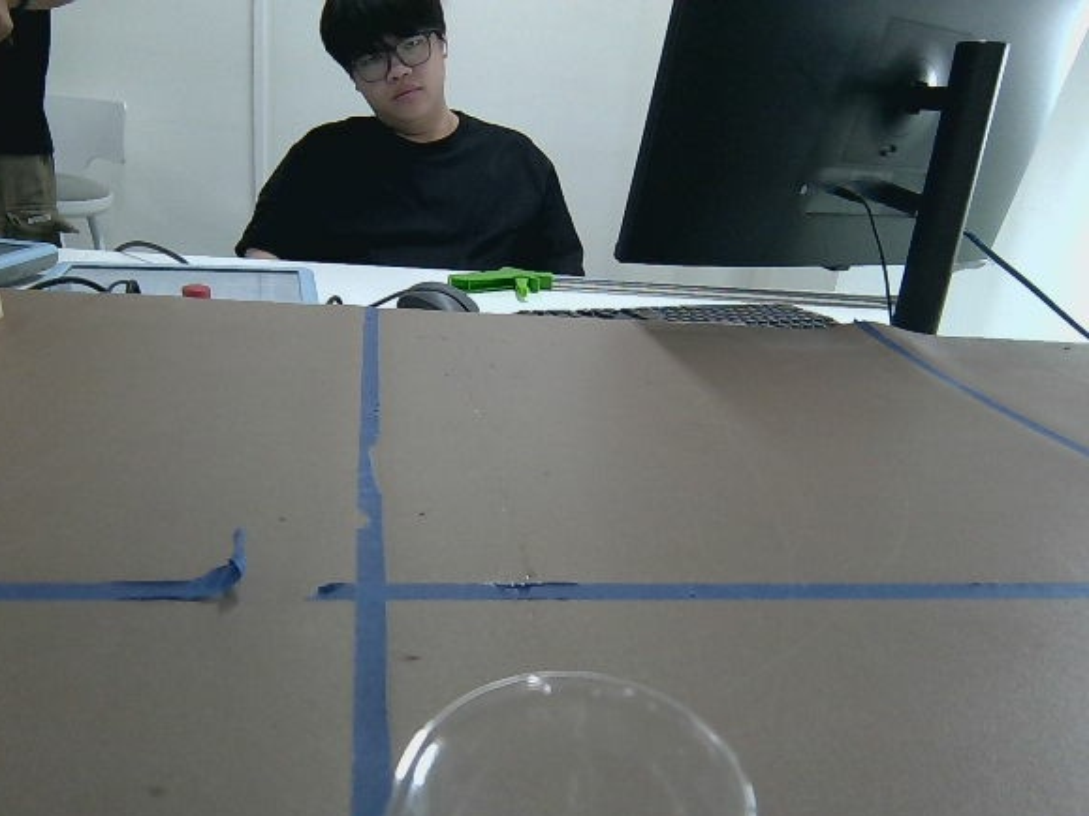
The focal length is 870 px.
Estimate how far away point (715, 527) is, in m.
0.365
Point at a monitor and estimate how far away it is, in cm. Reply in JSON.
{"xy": [785, 102], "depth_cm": 72.2}
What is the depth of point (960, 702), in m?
0.267
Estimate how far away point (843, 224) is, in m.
0.817
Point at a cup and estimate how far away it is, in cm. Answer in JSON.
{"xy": [559, 784], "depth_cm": 21.4}
